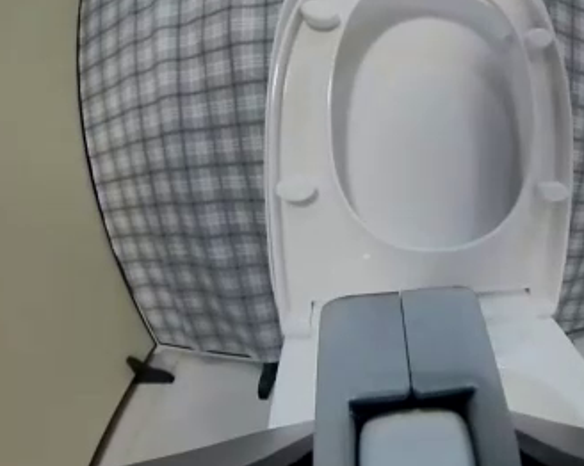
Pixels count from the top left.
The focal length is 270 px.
> Find the difference in distance from the camera, point 184,100 versus point 339,96. Give it in inches.
12.9 inches
> Tell me which of point 209,98 and point 551,77 is more distant from the lens.
Point 209,98
> Of the two, point 248,208 and point 364,308, which is closest to the camera?
Point 364,308
